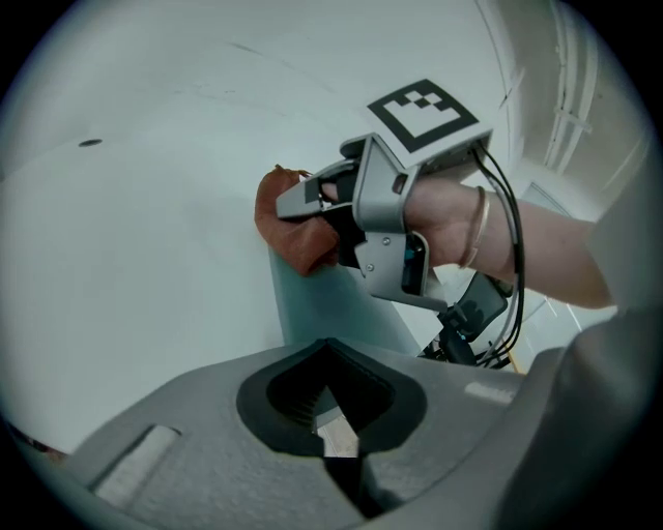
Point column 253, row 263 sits 153 millimeters from the camera.
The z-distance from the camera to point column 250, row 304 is 121 millimeters.
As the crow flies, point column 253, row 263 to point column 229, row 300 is 50 millimeters.
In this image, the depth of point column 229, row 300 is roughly 113 millimeters.
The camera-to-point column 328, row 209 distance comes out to 128 millimeters.
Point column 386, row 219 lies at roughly 103 millimeters from the camera.
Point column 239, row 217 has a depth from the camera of 190 millimeters.
